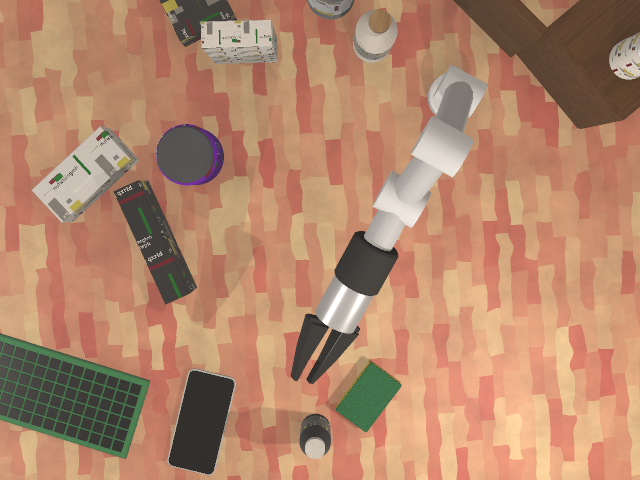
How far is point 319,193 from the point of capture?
5.421 feet

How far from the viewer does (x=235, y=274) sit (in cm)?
166.0

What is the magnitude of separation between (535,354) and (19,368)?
81.4cm

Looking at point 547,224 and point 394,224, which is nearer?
point 394,224

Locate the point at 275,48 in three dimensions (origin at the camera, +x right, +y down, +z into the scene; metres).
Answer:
(-0.066, -0.283, 1.551)

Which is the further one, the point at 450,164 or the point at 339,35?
the point at 339,35

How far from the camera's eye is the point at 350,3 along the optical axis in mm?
1570

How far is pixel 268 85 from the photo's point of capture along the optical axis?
164.3cm

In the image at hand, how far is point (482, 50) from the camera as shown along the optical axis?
1.639 meters

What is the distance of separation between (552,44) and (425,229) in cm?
36.8

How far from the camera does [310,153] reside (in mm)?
1649

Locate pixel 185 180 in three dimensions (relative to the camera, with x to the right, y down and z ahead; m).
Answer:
(-0.194, -0.086, 1.515)

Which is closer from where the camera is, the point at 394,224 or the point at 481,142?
the point at 394,224

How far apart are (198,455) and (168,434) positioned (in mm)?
59

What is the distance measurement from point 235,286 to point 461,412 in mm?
411

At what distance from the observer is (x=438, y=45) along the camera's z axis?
1.639 meters

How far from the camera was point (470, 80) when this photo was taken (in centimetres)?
150.5
